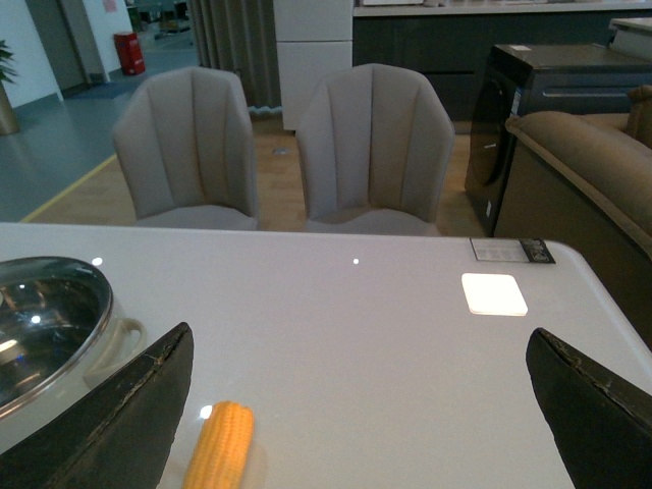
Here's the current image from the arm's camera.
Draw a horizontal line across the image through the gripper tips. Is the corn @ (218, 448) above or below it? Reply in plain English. In the image, the corn @ (218, 448) is below the gripper tips.
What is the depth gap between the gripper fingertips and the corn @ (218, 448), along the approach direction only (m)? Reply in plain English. The forward offset of the corn @ (218, 448) from the gripper's fingertips along the approach axis is 0.154m.
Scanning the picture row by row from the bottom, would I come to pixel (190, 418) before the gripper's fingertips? Yes.
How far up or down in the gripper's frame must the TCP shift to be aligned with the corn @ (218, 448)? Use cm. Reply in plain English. The up/down move of the end effector in its own frame that lines it up with the corn @ (218, 448) is 27.7cm down.
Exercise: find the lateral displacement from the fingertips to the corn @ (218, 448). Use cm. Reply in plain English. Laterally, the corn @ (218, 448) lies away from the gripper tips by 10.8cm left.
